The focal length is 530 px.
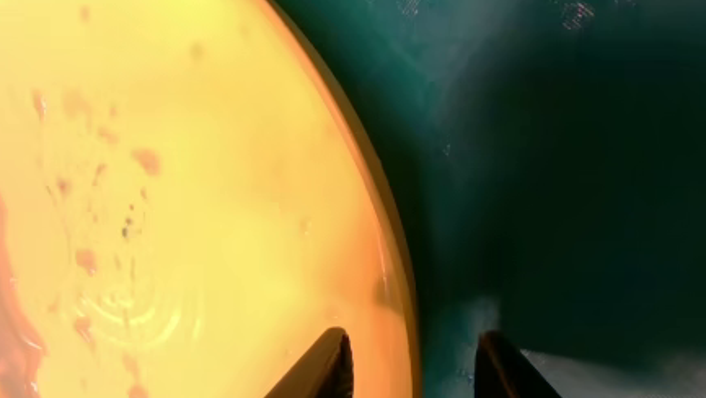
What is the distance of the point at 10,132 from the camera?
150mm

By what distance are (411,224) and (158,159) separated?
6.3 cm

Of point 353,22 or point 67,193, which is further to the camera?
point 67,193

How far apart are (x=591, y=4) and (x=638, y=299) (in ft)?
0.172

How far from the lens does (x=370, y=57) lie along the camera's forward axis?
3.96 inches

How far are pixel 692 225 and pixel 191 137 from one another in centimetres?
10.2

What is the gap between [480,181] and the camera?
0.321 ft

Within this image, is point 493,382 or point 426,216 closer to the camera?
point 493,382

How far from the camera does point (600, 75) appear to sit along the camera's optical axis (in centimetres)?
8.4

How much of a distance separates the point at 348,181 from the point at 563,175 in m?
0.041

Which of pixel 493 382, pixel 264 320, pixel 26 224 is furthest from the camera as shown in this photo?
pixel 26 224

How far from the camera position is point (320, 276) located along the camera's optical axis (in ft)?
0.378

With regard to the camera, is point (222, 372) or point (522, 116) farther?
point (222, 372)

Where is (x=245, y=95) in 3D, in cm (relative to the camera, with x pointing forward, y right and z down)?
(11.2, -2.2, -2.2)

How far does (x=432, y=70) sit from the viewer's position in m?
0.096

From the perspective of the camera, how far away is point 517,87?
90 mm

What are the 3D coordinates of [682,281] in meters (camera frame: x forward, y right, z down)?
(0.086, 0.057, 0.014)

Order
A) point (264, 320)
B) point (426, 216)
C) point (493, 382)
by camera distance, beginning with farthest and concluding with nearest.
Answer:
point (264, 320)
point (426, 216)
point (493, 382)

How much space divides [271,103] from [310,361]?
5.3 centimetres

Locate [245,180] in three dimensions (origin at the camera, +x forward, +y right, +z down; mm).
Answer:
(118, -23, -4)

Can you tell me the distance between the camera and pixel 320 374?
0.253ft

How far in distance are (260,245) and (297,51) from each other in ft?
0.144

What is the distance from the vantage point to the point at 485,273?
102 millimetres
